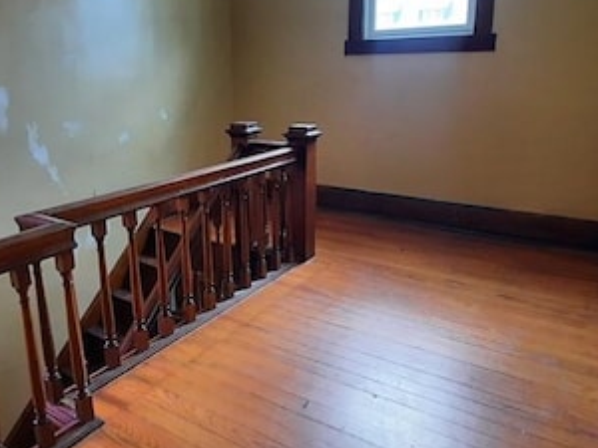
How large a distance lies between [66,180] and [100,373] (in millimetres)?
1592

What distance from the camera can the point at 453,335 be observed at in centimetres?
236

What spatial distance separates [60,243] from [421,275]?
78.1 inches

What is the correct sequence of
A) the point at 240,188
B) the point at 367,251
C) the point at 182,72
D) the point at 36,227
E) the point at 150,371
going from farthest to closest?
1. the point at 182,72
2. the point at 367,251
3. the point at 240,188
4. the point at 150,371
5. the point at 36,227

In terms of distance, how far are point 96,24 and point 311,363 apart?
248 centimetres

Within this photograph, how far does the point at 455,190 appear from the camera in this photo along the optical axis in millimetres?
3695

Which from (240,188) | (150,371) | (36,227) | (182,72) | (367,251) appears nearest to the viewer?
(36,227)

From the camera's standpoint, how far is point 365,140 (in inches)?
155

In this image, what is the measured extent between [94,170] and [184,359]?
174cm

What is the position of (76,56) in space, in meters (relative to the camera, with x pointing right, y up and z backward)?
(-1.37, 1.03, -3.07)

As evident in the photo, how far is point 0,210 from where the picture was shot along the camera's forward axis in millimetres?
2784

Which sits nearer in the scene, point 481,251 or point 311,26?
point 481,251

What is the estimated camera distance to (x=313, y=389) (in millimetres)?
1973

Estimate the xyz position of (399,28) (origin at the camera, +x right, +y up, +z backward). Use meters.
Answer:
(0.67, 1.36, -3.67)

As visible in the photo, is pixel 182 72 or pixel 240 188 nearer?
pixel 240 188

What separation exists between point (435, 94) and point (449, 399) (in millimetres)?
2262

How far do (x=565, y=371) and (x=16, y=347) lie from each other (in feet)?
9.17

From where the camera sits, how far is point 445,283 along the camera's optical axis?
9.39ft

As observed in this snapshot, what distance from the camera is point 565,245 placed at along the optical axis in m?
3.41

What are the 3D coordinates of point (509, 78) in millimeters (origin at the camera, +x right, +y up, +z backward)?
(1280, 913, -3380)

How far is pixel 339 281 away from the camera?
2.87m

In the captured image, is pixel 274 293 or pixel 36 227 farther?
pixel 274 293

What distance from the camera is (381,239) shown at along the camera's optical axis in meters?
3.51
